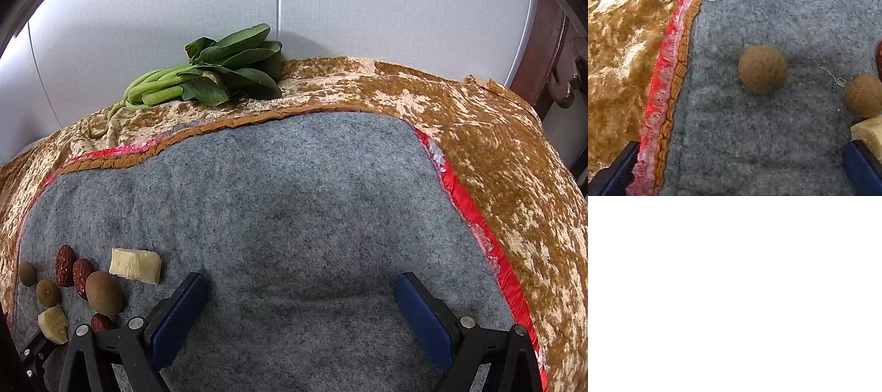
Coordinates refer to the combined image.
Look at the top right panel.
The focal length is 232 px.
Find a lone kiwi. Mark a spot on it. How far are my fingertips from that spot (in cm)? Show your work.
Where the fingertips would meet: pixel (745, 136), depth ≈ 13.1 cm
Lone kiwi: pixel (763, 70), depth ≈ 10.1 cm
Ahead = object depth − fingertip depth = 10.1 − 13.1 = -3.0 cm
Right of the fingertips ≈ 0.8 cm
Down from the fingertips ≈ -3.7 cm
Total distance = √(ahead² + right² + down²) = √((-3.0)² + 0.8² + (-3.7)²) = 4.8 cm
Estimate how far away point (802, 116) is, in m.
0.11
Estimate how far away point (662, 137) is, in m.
0.09
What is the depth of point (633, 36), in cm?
12.4
